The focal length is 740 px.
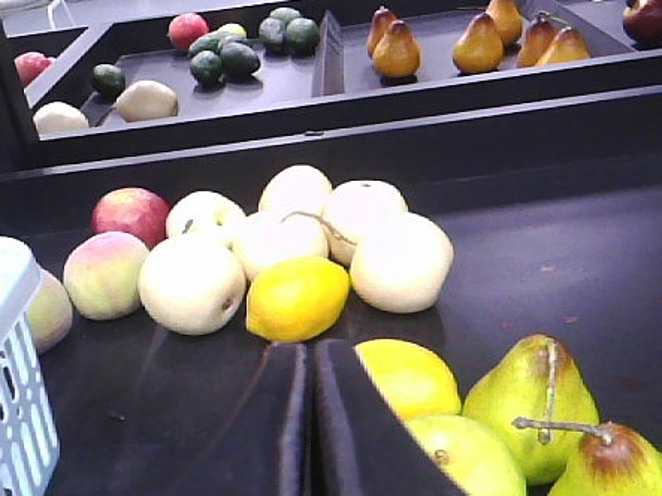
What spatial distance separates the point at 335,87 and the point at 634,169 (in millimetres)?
470

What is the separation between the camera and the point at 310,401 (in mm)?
99

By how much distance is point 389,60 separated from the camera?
1.145 m

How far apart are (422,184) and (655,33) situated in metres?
0.550

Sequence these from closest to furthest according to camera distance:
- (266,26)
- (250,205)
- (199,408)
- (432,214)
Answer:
(199,408)
(432,214)
(250,205)
(266,26)

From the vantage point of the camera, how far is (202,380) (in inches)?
22.33

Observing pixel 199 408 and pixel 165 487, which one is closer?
pixel 165 487

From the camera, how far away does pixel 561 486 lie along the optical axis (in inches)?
14.82

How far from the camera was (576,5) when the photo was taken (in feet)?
4.665

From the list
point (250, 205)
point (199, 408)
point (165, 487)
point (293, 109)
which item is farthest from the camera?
point (293, 109)

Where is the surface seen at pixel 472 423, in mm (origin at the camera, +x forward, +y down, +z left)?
(400, 93, -75)

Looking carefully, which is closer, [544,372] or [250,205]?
[544,372]

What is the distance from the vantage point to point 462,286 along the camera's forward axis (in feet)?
2.083

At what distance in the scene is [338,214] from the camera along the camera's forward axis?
25.79 inches

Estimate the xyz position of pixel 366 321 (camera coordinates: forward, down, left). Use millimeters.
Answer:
(603, 60, -29)

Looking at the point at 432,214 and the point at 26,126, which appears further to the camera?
the point at 26,126

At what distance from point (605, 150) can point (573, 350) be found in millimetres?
350

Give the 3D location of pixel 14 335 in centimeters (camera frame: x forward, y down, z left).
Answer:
(42.0, 5.0, 18.0)

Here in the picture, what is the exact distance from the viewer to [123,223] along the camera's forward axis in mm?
698

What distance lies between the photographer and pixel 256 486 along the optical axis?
77mm

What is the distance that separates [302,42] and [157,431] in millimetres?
981

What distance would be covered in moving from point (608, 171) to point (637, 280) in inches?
8.55

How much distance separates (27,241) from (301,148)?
1.062ft
